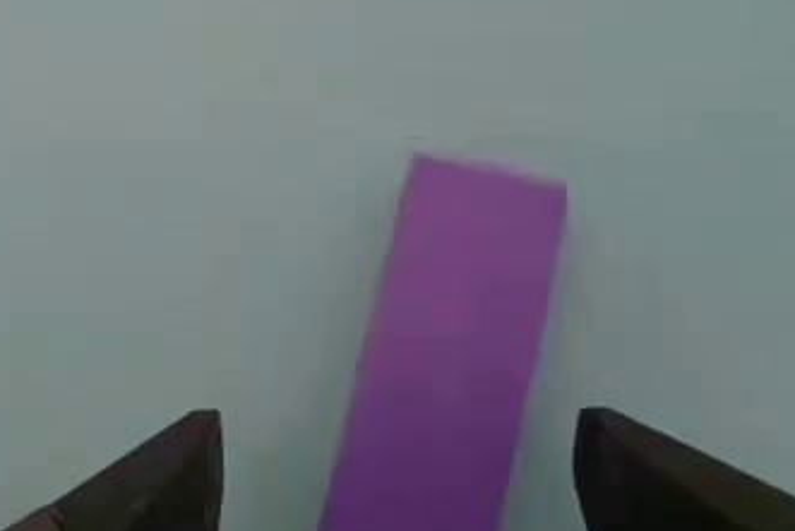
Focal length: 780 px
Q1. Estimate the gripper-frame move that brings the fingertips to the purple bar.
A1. right by 5 mm / up by 2 mm / forward by 2 mm

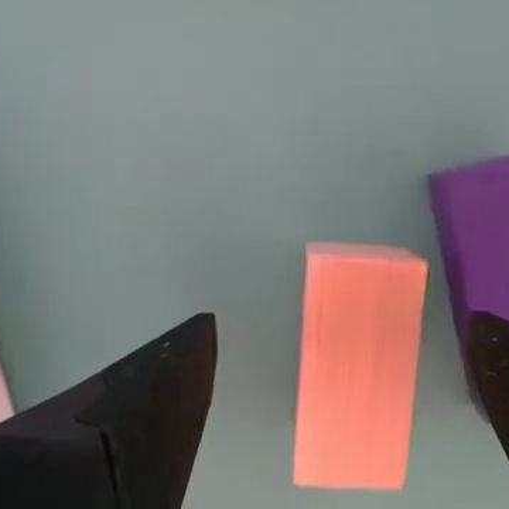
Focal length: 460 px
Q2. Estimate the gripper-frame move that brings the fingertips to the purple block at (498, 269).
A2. right by 41 mm / up by 13 mm / forward by 14 mm

